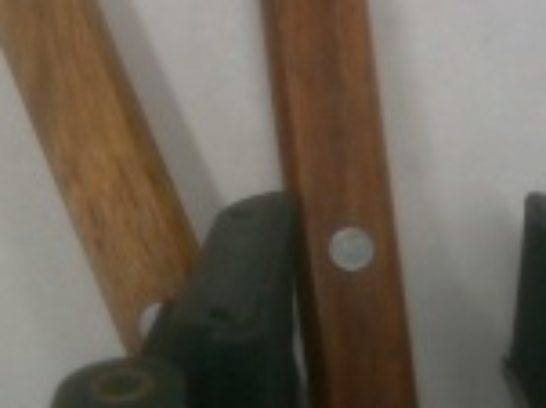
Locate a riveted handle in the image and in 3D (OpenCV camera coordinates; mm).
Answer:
(330, 131), at (8, -10, 109)

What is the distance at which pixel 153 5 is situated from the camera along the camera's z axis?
0.132m

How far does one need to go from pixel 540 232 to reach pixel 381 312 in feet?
0.085

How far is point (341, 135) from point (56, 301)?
52 millimetres

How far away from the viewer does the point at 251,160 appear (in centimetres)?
12.4

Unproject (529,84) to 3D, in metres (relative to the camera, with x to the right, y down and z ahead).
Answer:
(0.039, -0.018, 0.117)

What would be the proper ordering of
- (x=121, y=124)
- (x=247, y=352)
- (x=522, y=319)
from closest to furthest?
(x=247, y=352)
(x=522, y=319)
(x=121, y=124)

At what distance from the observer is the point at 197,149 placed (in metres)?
0.126

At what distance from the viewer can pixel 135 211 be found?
0.113 m

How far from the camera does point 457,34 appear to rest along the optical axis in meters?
0.121

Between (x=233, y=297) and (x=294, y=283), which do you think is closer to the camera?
(x=233, y=297)

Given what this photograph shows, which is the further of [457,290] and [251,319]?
[457,290]

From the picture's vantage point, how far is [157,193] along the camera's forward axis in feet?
0.372

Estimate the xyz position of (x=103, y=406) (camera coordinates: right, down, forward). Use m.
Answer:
(-0.014, 0.016, 0.065)

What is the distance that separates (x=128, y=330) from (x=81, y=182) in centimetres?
2.3

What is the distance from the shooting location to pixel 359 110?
0.110 m

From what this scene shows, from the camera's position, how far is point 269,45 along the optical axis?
0.385 ft

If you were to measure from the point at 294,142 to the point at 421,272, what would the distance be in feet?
0.089
